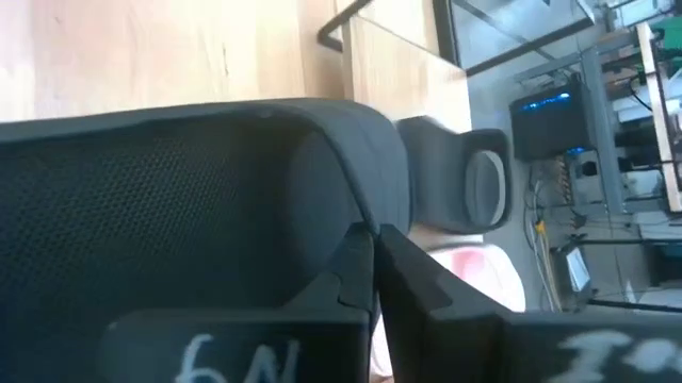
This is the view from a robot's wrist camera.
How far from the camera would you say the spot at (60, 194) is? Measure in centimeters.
9.2 cm
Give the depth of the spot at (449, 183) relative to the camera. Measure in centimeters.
31.7 cm
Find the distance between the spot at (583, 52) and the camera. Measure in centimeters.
273.4 cm
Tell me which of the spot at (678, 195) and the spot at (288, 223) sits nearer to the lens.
the spot at (288, 223)
